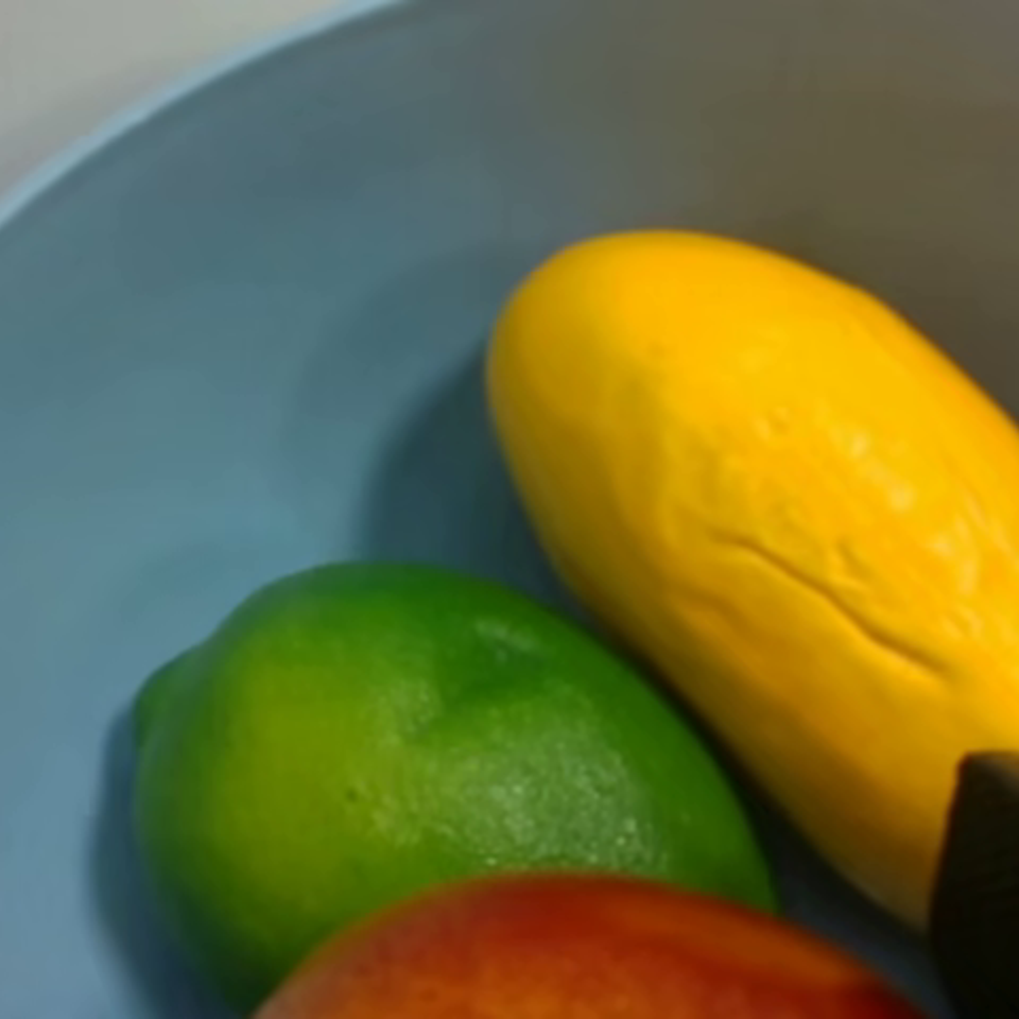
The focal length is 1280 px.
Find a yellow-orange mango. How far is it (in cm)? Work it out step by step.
Position in the image: (763, 531)
Endpoints: (658, 666), (963, 374)
Apparent size = sqrt((963 - 658)^2 + (666 - 374)^2) = 422 px
Physical size ≈ 5.4 cm
Distance = focal length * physical size / apparent size = 1280 * 5.4 / 422 = 16.4 cm
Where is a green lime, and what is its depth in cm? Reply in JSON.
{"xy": [427, 741], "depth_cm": 15.0}
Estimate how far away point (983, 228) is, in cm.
18.6
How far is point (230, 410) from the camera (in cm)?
19.3
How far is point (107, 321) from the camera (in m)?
0.178
